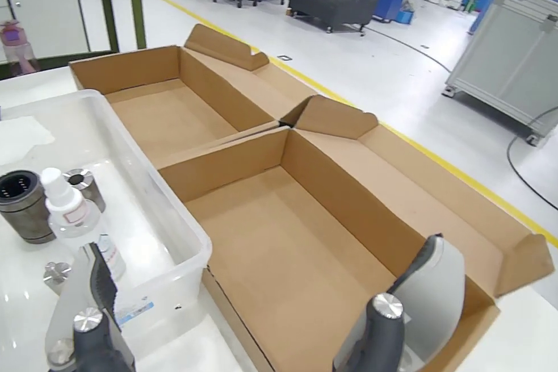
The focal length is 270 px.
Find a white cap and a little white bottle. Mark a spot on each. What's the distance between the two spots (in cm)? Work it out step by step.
White cap: pixel (63, 200), depth ≈ 20.8 cm
Little white bottle: pixel (76, 223), depth ≈ 22.2 cm
Difference in the image plane ≈ 1.8 cm
Depth difference = 22.2 − 20.8 = 1.4 cm
Distance = √(difference in the image plane² + depth difference²) = √(1.8² + 1.4²) = 2.3 cm
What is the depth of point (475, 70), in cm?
227.6
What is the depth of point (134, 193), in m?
0.373
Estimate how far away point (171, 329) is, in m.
0.276
